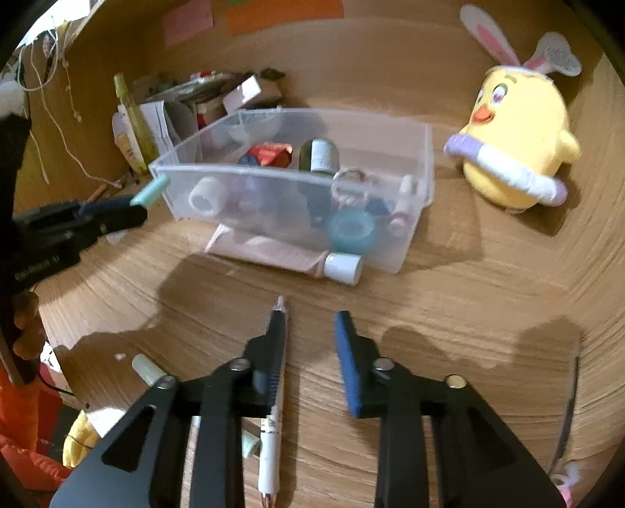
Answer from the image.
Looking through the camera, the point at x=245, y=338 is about 6.2 in away.
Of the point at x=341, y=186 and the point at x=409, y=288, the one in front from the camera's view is the point at x=341, y=186.
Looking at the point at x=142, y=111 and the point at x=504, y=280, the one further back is the point at x=142, y=111.
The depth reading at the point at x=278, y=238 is 8.2 in.
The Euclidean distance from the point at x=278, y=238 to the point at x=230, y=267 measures 1.9 in.
